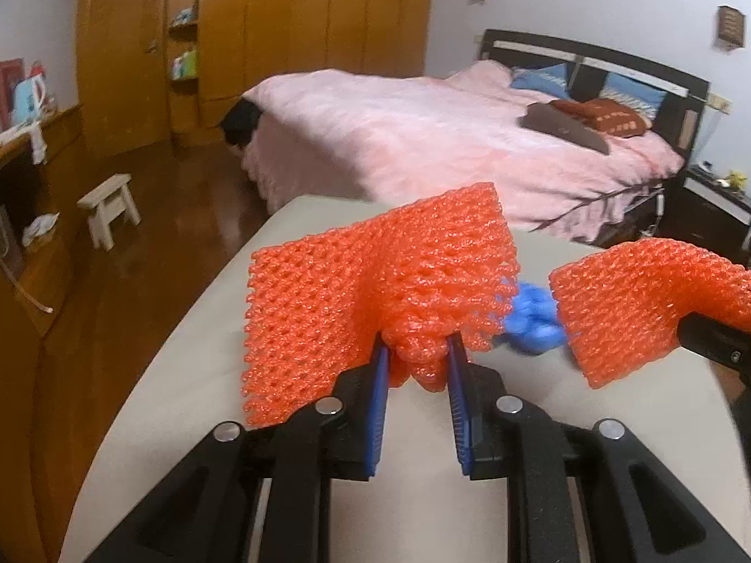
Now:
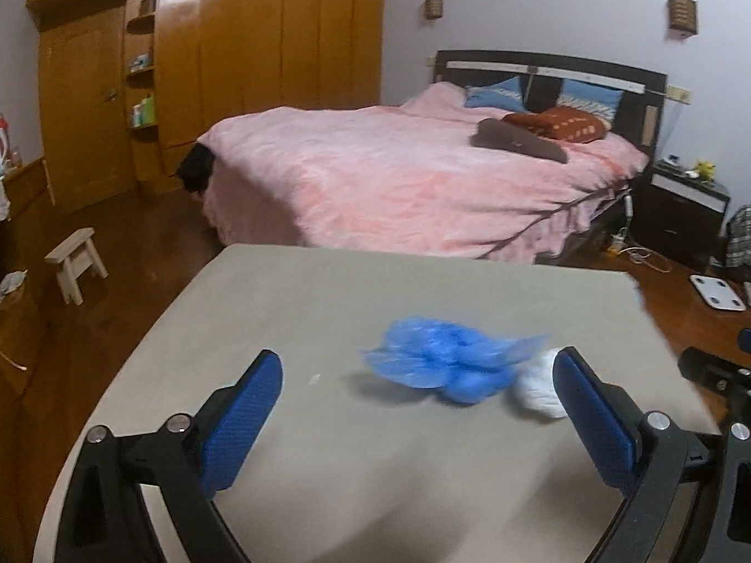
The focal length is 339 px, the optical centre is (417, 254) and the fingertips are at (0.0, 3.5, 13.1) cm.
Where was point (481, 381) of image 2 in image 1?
[551, 333]
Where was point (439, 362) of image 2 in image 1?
[517, 314]
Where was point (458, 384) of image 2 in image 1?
[533, 334]
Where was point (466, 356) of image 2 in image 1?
[539, 311]
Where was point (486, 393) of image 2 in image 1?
[551, 345]
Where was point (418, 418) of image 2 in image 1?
[494, 363]
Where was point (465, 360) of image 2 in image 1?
[539, 314]
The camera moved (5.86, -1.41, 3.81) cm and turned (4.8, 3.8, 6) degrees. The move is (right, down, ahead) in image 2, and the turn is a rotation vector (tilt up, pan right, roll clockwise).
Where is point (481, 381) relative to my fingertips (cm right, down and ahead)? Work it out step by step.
Same point in image 1: (551, 333)
Lens distortion: too large to triangulate
Depth by eye ≈ 23.0 cm
Right of the camera ≈ 4.6 cm
Down from the camera ≈ 9.2 cm
Offset = (right, down, depth) − fingertips = (4.6, 9.2, 23.0) − (0.0, 3.5, 13.1) = (4.6, 5.7, 9.9) cm
If I closed now, would that point be between the fingertips? no
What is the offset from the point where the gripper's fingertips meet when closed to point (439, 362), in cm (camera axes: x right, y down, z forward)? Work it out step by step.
Same point in image 1: (517, 314)
Lens distortion: too large to triangulate
Depth by eye ≈ 23.8 cm
Right of the camera ≈ 1.6 cm
Down from the camera ≈ 7.9 cm
Offset = (right, down, depth) − fingertips = (1.6, 7.9, 23.8) − (0.0, 3.5, 13.1) = (1.6, 4.4, 10.7) cm
If I closed now, would that point be between the fingertips? no
